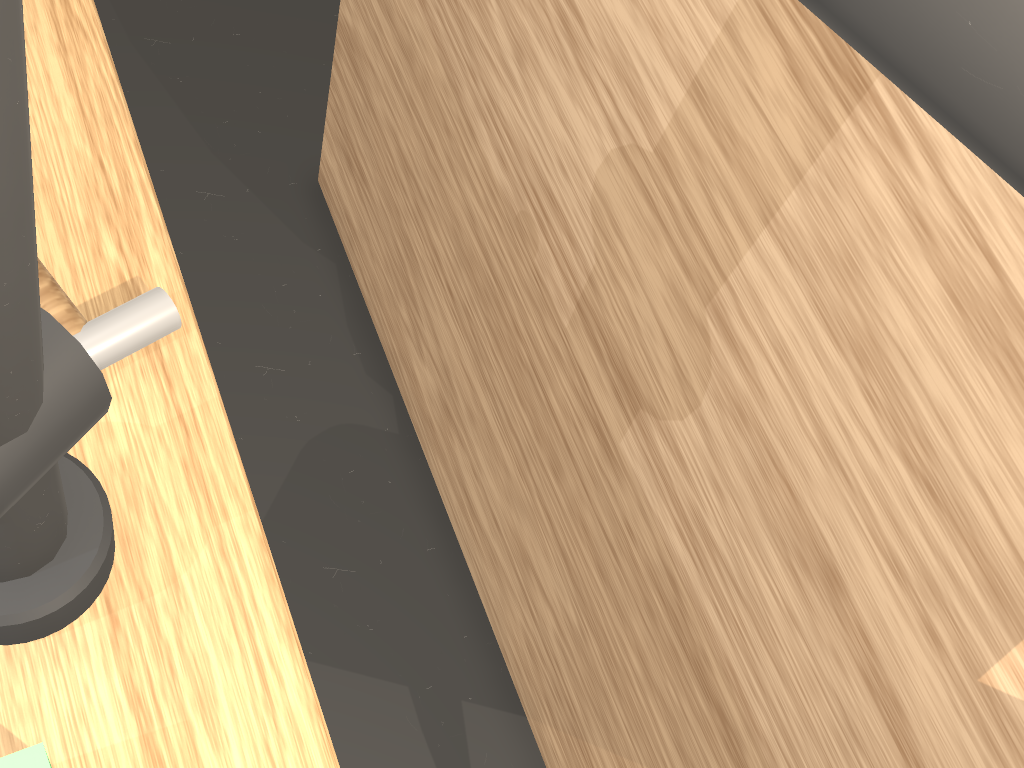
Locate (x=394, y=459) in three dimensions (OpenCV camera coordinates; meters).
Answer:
(-0.131, 0.084, 1.451)

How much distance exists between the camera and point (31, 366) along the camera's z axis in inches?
19.30

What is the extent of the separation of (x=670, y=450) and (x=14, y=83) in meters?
0.616

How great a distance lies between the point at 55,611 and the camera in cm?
63.1

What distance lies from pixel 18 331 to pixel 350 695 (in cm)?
91.4

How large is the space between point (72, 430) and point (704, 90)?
0.413 meters

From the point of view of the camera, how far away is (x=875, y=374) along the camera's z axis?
26.48 inches

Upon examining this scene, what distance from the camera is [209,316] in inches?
58.85

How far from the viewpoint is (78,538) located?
647 millimetres

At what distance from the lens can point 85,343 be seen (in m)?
0.712

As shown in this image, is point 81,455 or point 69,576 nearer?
point 69,576

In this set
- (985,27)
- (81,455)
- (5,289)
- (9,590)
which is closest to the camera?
(985,27)

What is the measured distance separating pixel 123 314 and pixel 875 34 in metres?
0.605

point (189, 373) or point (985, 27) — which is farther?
point (189, 373)

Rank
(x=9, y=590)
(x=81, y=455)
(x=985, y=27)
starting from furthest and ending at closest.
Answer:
(x=81, y=455) > (x=9, y=590) > (x=985, y=27)

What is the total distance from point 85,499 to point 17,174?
30.5 cm

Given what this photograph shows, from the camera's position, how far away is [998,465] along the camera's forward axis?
0.603 metres

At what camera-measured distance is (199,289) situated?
1.510m

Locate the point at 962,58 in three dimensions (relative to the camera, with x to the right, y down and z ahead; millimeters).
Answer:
(61, -44, 177)

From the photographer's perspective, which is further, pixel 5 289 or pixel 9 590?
pixel 9 590

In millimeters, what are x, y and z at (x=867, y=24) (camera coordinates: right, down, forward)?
(49, -50, 181)

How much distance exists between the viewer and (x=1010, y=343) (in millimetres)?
578

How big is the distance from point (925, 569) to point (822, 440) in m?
0.096
